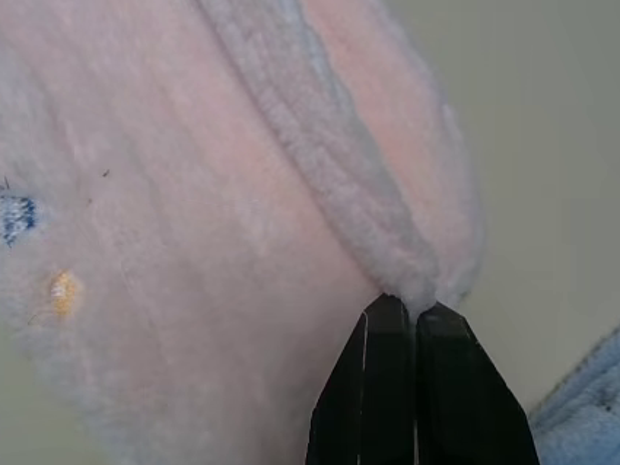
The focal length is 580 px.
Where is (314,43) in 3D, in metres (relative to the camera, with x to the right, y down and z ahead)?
(0.001, -0.048, 0.149)

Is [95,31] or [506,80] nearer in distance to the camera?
[95,31]

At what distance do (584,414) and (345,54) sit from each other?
120mm

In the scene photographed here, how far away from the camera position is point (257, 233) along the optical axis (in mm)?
140

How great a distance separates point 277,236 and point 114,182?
39 mm

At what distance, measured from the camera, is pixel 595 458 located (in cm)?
14.9

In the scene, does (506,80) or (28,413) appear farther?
(506,80)

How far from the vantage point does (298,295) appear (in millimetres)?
139

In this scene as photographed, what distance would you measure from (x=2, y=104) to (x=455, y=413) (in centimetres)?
11.3

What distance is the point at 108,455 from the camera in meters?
0.119

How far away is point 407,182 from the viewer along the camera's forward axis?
0.509ft

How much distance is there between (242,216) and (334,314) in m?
0.032

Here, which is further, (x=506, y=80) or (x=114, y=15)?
(x=506, y=80)

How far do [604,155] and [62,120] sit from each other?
175 millimetres

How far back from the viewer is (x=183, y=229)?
0.447 ft

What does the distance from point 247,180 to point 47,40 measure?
0.177 ft

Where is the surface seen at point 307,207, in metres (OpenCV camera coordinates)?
(-0.001, -0.006, 0.143)

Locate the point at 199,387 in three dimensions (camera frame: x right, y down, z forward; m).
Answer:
(-0.025, 0.035, 0.130)

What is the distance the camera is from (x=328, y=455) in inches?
3.23

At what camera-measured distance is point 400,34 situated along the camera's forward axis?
0.170m

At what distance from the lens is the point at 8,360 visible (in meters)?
0.122
